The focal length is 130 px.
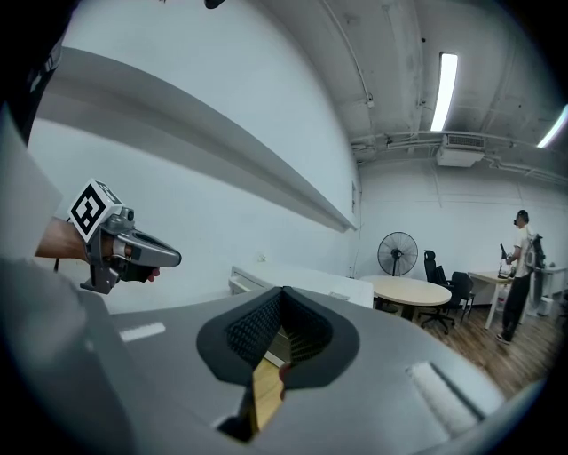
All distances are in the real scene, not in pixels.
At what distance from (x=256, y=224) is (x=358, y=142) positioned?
268.0cm

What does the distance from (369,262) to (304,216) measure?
86.32 inches

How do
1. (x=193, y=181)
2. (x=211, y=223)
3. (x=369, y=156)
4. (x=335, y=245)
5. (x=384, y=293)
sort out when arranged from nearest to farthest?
(x=193, y=181), (x=211, y=223), (x=384, y=293), (x=335, y=245), (x=369, y=156)

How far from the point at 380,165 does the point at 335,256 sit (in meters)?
2.502

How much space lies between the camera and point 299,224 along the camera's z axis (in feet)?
3.457

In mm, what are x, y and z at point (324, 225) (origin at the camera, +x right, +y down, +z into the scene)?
(448, 32, 1499)

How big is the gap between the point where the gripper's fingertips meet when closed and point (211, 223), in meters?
0.496

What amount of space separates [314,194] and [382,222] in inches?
90.32

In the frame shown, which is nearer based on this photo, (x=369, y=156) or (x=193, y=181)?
(x=193, y=181)

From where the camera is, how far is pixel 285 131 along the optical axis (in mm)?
602

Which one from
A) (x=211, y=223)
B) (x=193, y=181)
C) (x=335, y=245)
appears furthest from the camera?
(x=335, y=245)

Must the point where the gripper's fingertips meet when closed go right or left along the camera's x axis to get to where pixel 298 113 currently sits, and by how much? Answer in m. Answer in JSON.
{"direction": "right", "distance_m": 0.093}

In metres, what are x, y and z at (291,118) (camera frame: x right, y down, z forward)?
(0.037, -0.583, 0.648)

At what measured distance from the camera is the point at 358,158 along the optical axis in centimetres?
268.7

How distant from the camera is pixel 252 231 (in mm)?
680

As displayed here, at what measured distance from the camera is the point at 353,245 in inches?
105.32

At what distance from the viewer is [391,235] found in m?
2.103

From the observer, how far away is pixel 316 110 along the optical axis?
37.28 inches

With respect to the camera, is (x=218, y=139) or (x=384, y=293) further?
(x=384, y=293)

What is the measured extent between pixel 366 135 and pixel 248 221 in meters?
2.663

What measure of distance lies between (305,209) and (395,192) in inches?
100.18

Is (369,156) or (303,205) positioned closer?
(303,205)

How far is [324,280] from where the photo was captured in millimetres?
410

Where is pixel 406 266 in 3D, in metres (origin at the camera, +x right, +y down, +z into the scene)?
(2.149, 0.777, 1.855)

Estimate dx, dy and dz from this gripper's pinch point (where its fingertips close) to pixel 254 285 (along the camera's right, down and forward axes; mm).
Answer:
(-82, 130, 257)

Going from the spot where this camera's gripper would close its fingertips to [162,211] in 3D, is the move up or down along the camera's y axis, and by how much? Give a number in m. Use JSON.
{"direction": "up", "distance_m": 0.088}

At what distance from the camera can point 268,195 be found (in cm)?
76.7
